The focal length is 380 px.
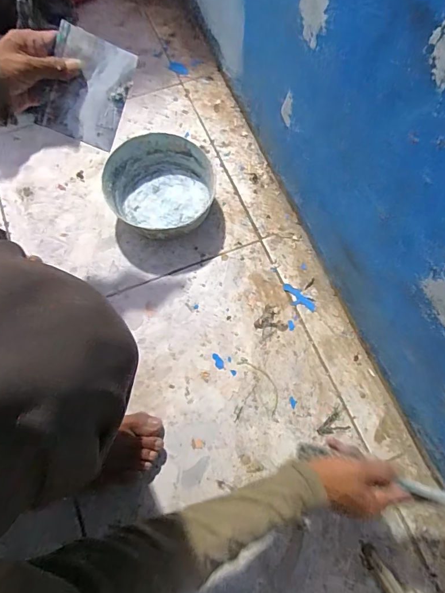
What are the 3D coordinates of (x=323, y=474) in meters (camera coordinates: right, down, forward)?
(0.111, 0.195, 0.412)

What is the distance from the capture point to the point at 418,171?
34.6 cm

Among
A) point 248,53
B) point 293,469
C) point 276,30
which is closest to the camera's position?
point 293,469

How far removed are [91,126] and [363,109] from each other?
32.7 centimetres

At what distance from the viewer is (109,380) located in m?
0.193

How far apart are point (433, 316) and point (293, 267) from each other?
0.277 meters

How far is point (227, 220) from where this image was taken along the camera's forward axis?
2.255ft

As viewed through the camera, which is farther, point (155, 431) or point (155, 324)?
point (155, 324)

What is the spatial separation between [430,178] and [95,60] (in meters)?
0.409

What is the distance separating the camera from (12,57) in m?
0.417

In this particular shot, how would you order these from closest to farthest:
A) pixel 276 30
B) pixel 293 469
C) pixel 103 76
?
pixel 293 469
pixel 103 76
pixel 276 30

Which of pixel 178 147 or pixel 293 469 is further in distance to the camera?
pixel 178 147

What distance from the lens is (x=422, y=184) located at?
347mm

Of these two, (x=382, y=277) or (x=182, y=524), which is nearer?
(x=182, y=524)

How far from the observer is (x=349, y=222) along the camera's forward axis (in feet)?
1.674

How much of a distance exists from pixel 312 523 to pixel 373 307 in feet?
1.014

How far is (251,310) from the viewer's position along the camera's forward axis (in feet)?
2.043

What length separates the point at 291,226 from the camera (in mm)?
675

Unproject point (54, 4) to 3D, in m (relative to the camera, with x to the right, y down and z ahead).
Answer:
(-0.301, -0.525, 0.687)

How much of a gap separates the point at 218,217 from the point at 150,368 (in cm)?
29.1

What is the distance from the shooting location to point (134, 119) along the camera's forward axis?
30.34 inches

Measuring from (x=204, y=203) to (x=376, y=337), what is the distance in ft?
1.241

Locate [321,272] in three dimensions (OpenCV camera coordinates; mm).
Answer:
(171, -42, 640)
